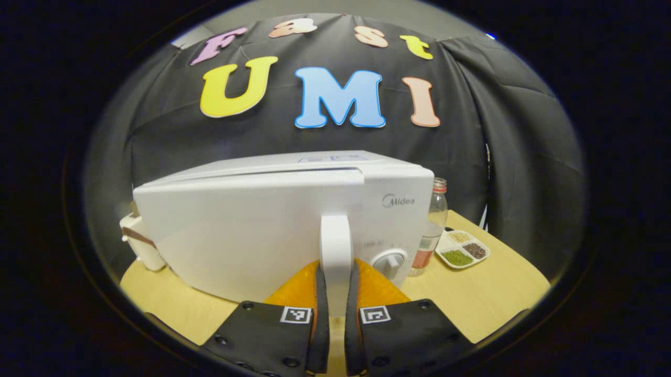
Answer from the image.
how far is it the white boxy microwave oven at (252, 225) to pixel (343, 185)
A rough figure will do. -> approximately 93 millimetres
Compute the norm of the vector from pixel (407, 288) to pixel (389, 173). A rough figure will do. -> approximately 303 millimetres
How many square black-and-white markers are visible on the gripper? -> Two.
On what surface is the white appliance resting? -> A light wood-coloured tabletop.
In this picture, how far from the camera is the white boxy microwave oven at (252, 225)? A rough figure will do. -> approximately 139 millimetres
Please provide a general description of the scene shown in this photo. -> A gripper with black and orange fingers is positioned in front of the handle of a white Midea appliance. A clear bottle and a small divided dish holding green and dark contents are to the right of the appliance. Colourful letters spelling "Fast UMI" hang on a dark curtain in the background.
